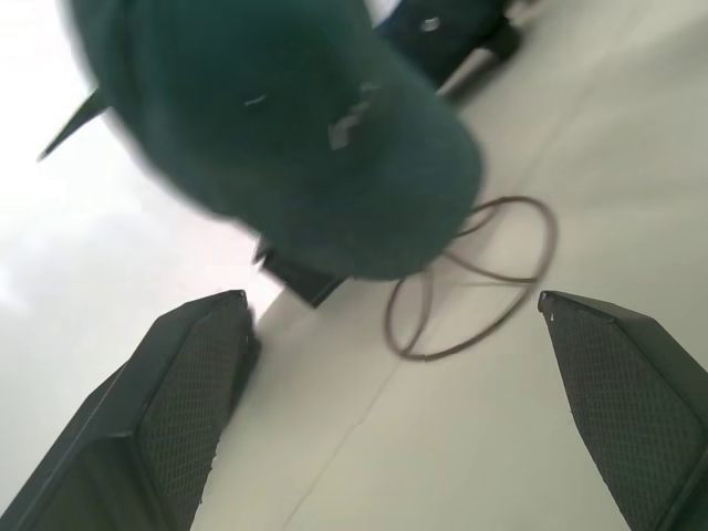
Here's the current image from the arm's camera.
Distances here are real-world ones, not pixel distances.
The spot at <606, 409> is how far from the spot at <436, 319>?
About 232mm, straight-line.
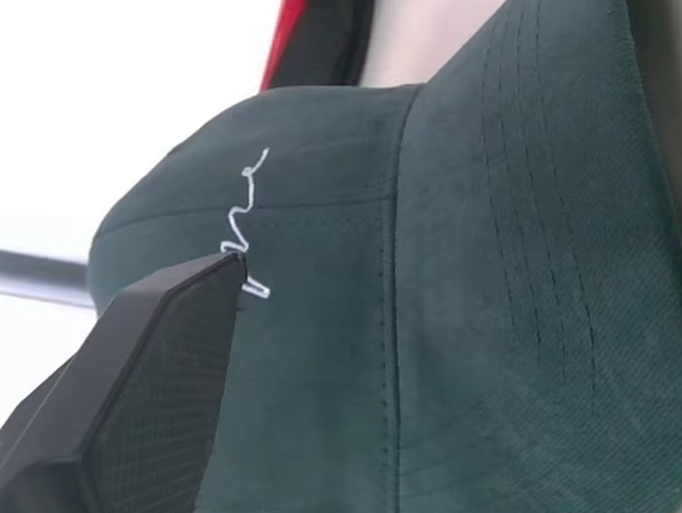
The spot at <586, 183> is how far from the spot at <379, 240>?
About 76mm, straight-line.
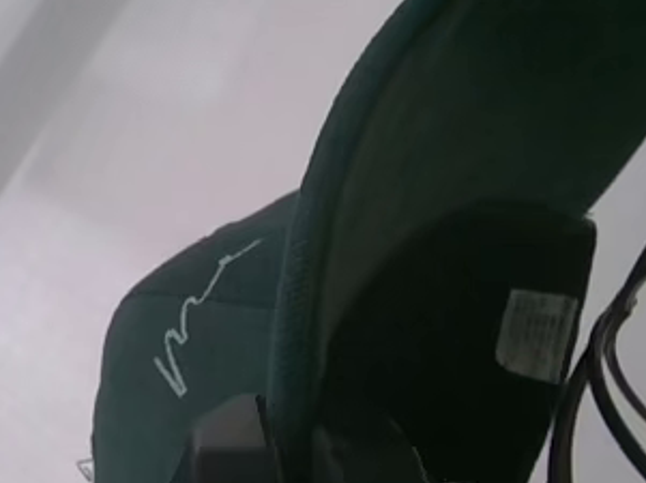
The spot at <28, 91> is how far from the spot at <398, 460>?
About 804mm, straight-line.
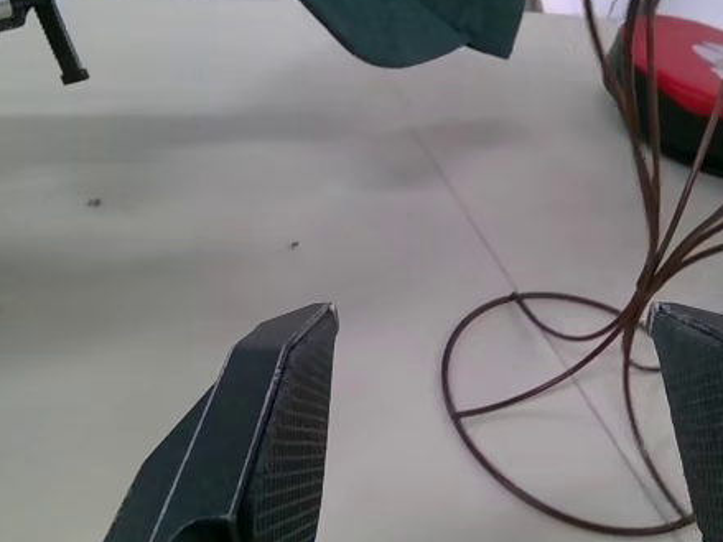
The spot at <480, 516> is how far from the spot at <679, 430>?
About 202mm, straight-line.
